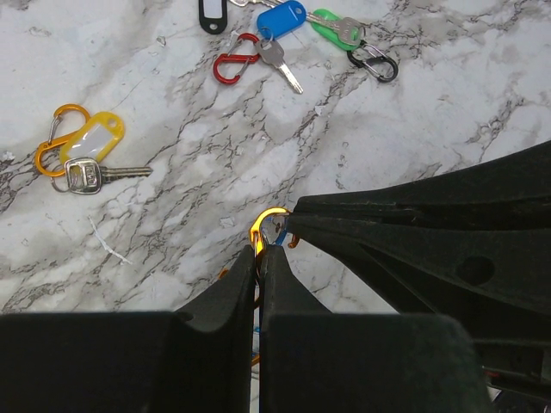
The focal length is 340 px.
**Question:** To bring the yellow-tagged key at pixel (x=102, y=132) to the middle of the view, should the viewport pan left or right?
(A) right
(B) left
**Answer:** (B)

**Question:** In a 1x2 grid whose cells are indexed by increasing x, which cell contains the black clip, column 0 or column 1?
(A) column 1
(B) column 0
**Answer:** (A)

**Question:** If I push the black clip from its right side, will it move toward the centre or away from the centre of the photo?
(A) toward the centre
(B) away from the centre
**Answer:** (A)

